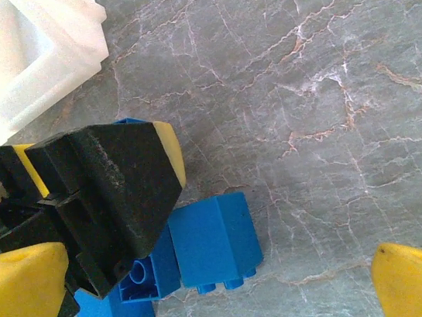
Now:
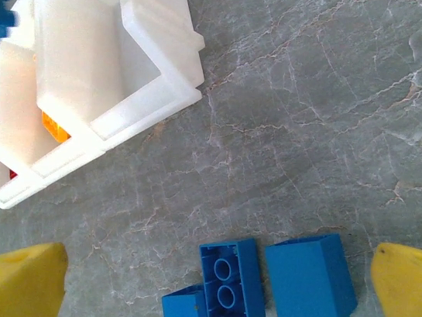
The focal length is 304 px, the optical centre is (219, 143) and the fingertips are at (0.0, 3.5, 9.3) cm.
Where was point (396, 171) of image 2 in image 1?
[289, 123]
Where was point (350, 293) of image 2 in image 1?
[255, 248]
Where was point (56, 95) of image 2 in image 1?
out of view
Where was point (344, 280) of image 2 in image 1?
[249, 236]
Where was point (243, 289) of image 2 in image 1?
[152, 261]
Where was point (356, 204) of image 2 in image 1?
[256, 160]
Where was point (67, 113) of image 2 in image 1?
out of view
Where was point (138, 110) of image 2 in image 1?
[34, 88]
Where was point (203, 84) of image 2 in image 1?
[108, 58]
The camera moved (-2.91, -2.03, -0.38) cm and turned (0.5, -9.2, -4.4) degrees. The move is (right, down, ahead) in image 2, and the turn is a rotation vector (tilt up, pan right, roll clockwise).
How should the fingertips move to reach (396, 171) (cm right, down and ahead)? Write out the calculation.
Same point in image 1: (289, 123)
Lens distortion: small
Without the rotation = (289, 123) rotated by (-0.5, 9.2, 4.4) degrees = (344, 132)
Parallax in x = 344 - 396 = -52 px
Pixels from centre = 344 - 219 = 125 px
Depth = (focal length * move right - pixels from centre * move ahead) / parallax = (304 * (-2.91) - 125 * (-0.38)) / (-52) = (-884.64 - (-47.5)) / (-52) = -837.14 / (-52) = 16.1 cm
Right of the camera = (x - centre x) * depth / focal length = (396 - 219) * 16.1 / 304 = 9.4 cm
Down from the camera = (y - centre y) * depth / focal length = (171 - 143) * 16.1 / 304 = 1.5 cm
Offset = (right, down, depth) - fingertips = (9.4, 1.5, 16.1) - (0.0, 3.5, 9.3) = (9.4, -2.0, 6.8) cm
Would closing now pinch that exact spot? no
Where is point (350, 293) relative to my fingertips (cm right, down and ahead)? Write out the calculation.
Same point in image 1: (255, 248)
Lens distortion: small
Without the rotation = (255, 248) rotated by (-0.5, 9.2, 4.4) degrees = (297, 259)
Parallax in x = 297 - 350 = -53 px
Pixels from centre = 297 - 219 = 78 px
Depth = (focal length * move right - pixels from centre * move ahead) / parallax = (304 * (-2.91) - 78 * (-0.38)) / (-53) = (-884.64 - (-29.64)) / (-53) = -855 / (-53) = 16.1 cm
Right of the camera = (x - centre x) * depth / focal length = (350 - 219) * 16.1 / 304 = 6.9 cm
Down from the camera = (y - centre y) * depth / focal length = (293 - 143) * 16.1 / 304 = 7.9 cm
Offset = (right, down, depth) - fingertips = (6.9, 7.9, 16.1) - (0.0, 3.5, 9.3) = (6.9, 4.4, 6.8) cm
Would closing now pinch that exact spot? no
